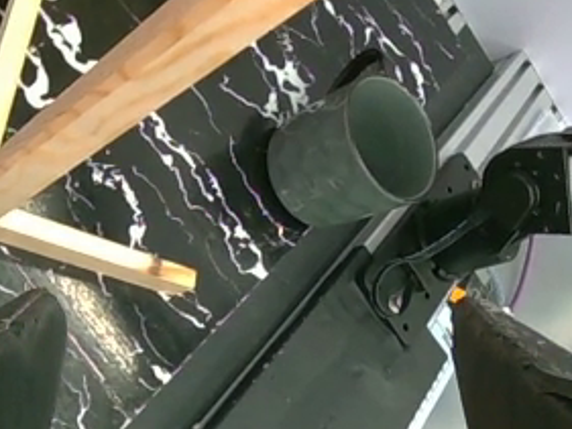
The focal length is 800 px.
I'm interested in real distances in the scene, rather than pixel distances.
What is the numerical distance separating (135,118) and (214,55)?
0.183ft

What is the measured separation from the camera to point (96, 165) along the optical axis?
47.2 centimetres

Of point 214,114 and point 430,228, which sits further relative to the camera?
point 430,228

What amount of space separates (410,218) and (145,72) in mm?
404

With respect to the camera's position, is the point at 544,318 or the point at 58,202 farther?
the point at 544,318

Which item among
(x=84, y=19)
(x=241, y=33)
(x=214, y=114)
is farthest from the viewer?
(x=214, y=114)

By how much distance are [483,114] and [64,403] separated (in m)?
0.514

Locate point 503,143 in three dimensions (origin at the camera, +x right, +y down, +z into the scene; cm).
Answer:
(21.6, -7.1, 79.1)

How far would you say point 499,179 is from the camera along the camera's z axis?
1.838 feet

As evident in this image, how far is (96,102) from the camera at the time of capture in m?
0.280

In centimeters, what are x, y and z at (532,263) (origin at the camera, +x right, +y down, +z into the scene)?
(23.4, 4.6, 76.1)

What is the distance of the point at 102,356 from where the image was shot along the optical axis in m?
0.442

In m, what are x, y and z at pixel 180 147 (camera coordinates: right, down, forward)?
(-0.070, -0.044, 0.519)

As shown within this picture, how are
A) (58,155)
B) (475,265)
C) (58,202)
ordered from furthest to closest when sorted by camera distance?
1. (475,265)
2. (58,202)
3. (58,155)

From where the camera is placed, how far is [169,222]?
0.496m

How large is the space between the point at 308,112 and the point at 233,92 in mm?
60

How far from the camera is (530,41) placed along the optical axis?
862mm

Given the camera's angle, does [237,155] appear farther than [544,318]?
No

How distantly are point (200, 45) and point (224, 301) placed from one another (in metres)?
0.287

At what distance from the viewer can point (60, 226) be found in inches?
16.52

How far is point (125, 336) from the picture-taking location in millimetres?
454

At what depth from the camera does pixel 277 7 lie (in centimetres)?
22.6

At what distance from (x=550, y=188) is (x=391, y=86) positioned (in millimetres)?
128
